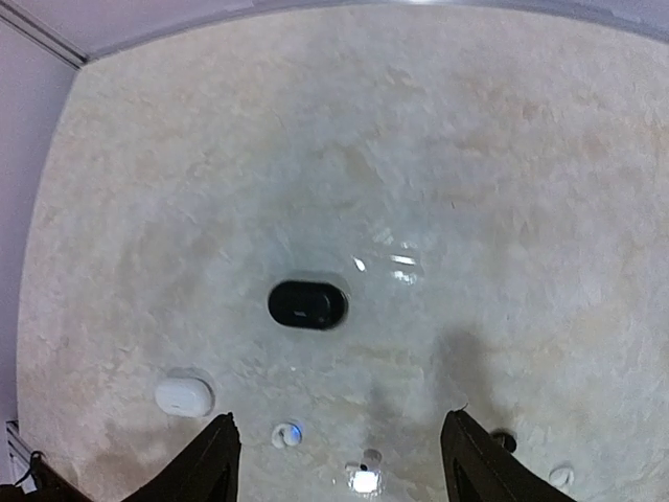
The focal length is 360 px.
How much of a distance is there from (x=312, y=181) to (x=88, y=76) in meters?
0.508

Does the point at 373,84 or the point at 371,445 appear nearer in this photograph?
the point at 371,445

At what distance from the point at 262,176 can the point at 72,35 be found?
534 mm

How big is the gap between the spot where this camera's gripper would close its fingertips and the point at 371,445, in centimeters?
21.9

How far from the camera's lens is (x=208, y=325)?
333 millimetres

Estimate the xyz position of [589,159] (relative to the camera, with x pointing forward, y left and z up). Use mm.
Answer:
(264, -233, 83)

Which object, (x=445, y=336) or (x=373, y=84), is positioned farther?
(x=373, y=84)

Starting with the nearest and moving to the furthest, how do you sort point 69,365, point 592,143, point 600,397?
point 600,397
point 592,143
point 69,365

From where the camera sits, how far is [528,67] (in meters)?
0.291

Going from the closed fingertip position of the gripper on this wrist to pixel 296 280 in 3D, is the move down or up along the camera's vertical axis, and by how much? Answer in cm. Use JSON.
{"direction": "up", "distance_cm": 2.5}

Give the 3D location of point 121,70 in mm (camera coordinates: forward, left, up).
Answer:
(448, 341, 285)

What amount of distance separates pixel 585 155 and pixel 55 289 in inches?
26.64

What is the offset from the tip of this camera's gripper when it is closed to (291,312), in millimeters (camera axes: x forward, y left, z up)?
(198, 38, 1)

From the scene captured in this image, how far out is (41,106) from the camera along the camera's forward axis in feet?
1.550

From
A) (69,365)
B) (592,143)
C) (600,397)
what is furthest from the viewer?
(69,365)

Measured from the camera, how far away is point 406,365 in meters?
0.281

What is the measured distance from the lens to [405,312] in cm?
28.9

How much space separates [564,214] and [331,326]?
22.6 centimetres

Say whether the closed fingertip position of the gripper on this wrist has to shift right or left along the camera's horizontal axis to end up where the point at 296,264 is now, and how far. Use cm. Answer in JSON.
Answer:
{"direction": "left", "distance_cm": 3.7}

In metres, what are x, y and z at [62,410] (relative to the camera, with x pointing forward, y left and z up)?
(0.380, 0.404, -0.237)

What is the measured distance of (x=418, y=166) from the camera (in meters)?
0.305

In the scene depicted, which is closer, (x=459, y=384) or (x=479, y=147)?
(x=459, y=384)

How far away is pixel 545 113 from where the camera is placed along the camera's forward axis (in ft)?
0.922

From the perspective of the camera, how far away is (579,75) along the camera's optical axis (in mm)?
275

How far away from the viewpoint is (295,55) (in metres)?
0.359

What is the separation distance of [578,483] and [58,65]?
3.230 feet

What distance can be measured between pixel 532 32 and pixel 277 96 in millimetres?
289
